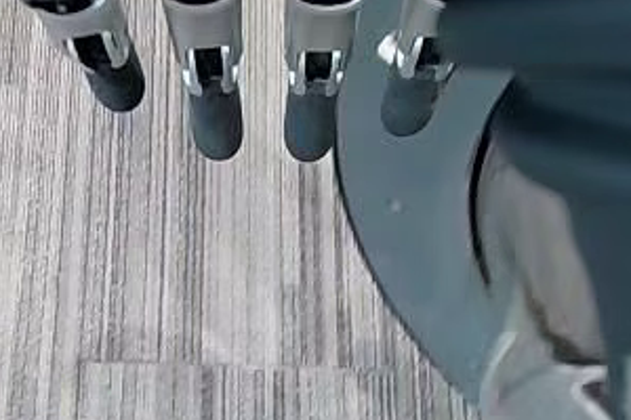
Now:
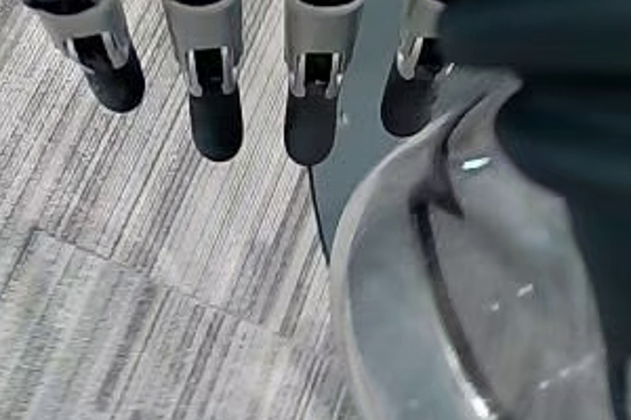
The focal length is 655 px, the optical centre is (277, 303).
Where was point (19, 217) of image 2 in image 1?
[62, 356]
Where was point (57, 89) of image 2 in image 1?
[46, 217]
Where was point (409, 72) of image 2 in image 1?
on the gripper
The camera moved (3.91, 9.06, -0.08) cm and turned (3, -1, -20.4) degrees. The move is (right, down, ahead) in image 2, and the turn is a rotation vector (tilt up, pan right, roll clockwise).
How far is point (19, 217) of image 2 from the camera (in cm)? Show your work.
Same point in image 1: (62, 356)
Lens distortion: small
Without the rotation = (62, 356) rotated by (-3, 1, 20.4) degrees = (63, 313)
Parallax in y = 313 - 217 = 96 px
Pixels from centre = 313 - 303 = 10 px
Depth = (focal length * move down - pixels from centre * move ahead) / parallax = (655 * 9.06 - 10 * (-0.08)) / 96 = (5934.3 - (-0.8)) / 96 = 5935.1 / 96 = 61.8 cm
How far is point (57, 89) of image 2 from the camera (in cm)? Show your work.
Same point in image 1: (46, 217)
Lens distortion: small
Without the rotation = (46, 217) rotated by (-3, 1, 20.4) degrees = (98, 179)
Parallax in y = 179 - 89 = 90 px
Pixels from centre = 179 - 303 = -124 px
Depth = (focal length * move down - pixels from centre * move ahead) / parallax = (655 * 9.06 - (-124) * (-0.08)) / 90 = (5934.3 - 9.92) / 90 = 5924.38 / 90 = 65.8 cm
